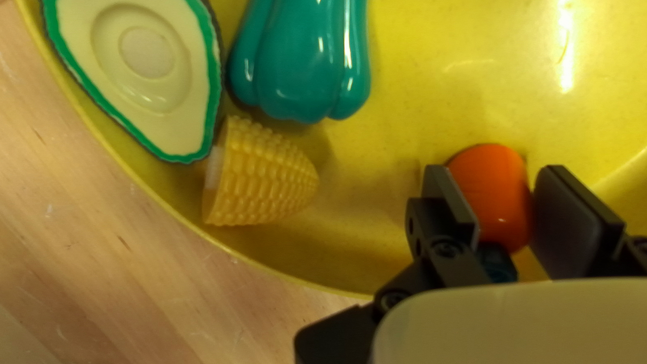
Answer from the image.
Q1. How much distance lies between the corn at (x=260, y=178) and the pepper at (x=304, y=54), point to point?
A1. The straight-line distance between the corn at (x=260, y=178) and the pepper at (x=304, y=54) is 4.0 cm.

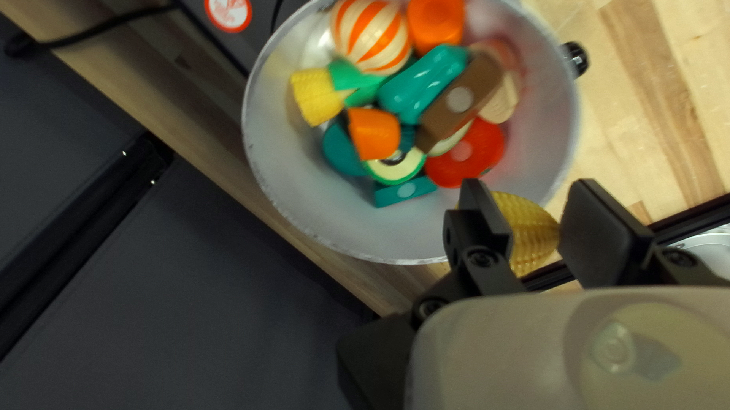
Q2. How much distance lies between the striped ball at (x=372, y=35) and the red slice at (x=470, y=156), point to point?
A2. The straight-line distance between the striped ball at (x=372, y=35) and the red slice at (x=470, y=156) is 10.8 cm.

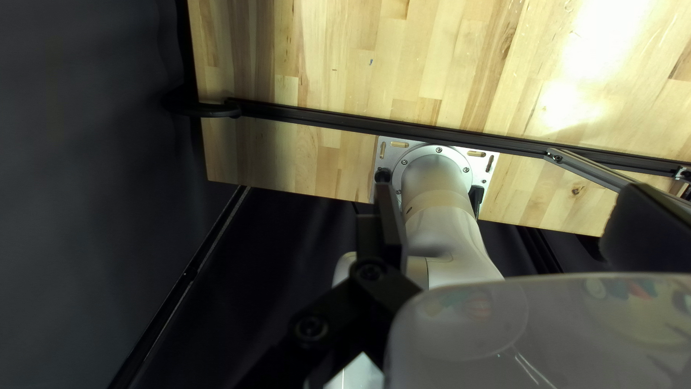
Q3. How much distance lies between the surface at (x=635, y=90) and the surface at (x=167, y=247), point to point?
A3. The straight-line distance between the surface at (x=635, y=90) and the surface at (x=167, y=247) is 78.2 cm.

